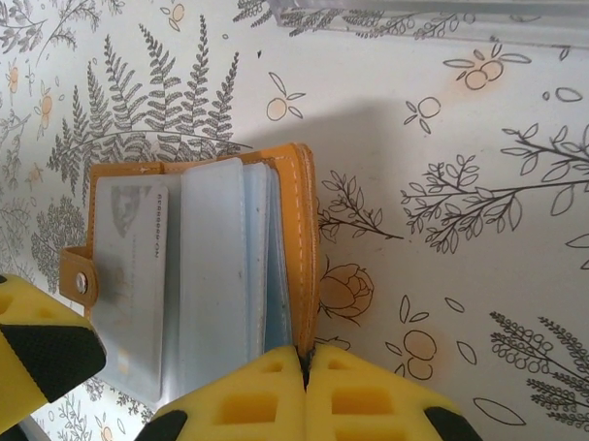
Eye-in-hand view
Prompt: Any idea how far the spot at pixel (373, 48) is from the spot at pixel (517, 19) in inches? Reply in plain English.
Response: The spot at pixel (373, 48) and the spot at pixel (517, 19) sit about 1.5 inches from each other.

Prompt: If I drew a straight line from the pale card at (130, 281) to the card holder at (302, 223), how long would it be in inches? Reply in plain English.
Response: The pale card at (130, 281) and the card holder at (302, 223) sit about 3.2 inches from each other.

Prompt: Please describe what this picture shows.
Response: An open tan card holder with a pale card and translucent sleeves lies on a white surface printed with plants, with yellow and black gripper fingers at the lower edge and a clear plastic object at the top.

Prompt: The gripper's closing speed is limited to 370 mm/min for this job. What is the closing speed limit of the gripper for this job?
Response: The gripper's closing speed is limited to 370 mm/min.

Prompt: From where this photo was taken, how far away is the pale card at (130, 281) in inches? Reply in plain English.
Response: From where the picture was taken, the pale card at (130, 281) is about 5.5 inches away.

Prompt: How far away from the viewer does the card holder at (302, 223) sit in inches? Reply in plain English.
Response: The card holder at (302, 223) appears at a camera distance of 3.6 inches.

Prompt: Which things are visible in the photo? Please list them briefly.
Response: Card holder, pale card, clear plastic object, patterned surface, gripper fingers

